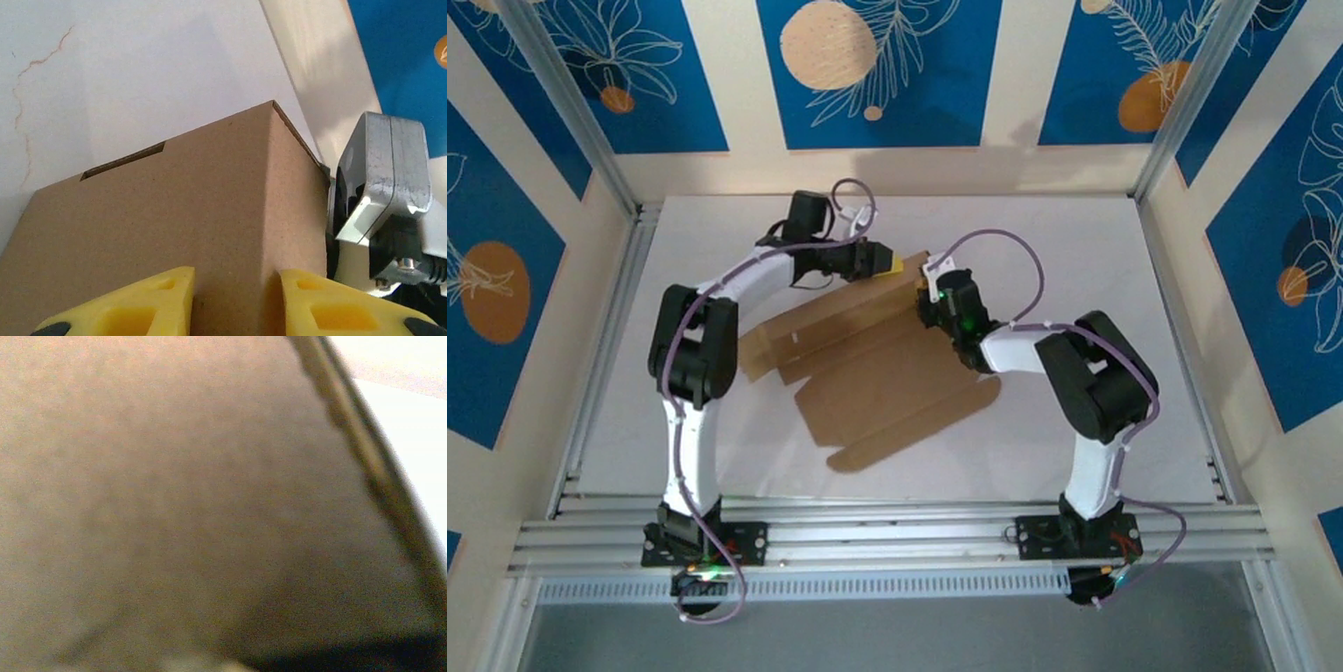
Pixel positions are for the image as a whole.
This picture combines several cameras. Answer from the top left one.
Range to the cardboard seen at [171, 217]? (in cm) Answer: 12.1 cm
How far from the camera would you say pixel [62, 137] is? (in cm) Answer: 22.3 cm
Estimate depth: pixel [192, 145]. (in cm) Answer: 13.6 cm
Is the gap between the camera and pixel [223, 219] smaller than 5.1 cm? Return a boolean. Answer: false
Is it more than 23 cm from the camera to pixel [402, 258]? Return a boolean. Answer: false
